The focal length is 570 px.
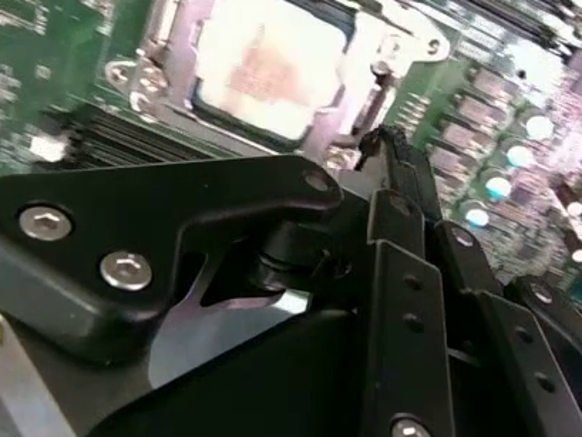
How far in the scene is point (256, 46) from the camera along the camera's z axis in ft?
0.608

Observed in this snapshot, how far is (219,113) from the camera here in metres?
0.202

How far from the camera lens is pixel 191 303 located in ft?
0.332

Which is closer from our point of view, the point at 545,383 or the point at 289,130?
the point at 545,383

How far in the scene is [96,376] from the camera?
0.075 m

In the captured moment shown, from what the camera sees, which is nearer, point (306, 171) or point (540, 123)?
point (306, 171)

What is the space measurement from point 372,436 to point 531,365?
0.036m

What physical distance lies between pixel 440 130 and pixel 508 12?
45 mm

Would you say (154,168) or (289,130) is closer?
(154,168)

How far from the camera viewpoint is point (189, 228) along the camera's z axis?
9.0 cm

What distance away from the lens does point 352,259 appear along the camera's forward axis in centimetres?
10.9

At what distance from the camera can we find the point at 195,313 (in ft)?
0.340

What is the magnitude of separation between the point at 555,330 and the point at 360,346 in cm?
5.1

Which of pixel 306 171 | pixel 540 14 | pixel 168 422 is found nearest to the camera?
pixel 168 422

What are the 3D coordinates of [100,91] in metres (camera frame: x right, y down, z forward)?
(-0.068, -0.046, 0.211)

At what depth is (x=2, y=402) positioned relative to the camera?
3.33 inches

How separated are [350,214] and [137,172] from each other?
0.046 m

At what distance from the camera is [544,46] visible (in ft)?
0.576

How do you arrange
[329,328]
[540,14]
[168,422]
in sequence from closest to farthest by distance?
[168,422], [329,328], [540,14]

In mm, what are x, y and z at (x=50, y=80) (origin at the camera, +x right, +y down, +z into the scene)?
(-86, -50, 211)

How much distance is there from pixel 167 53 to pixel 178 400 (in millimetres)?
150

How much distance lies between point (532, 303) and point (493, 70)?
99 millimetres

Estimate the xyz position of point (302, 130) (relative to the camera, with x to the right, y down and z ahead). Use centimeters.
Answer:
(0.4, -3.1, 20.0)
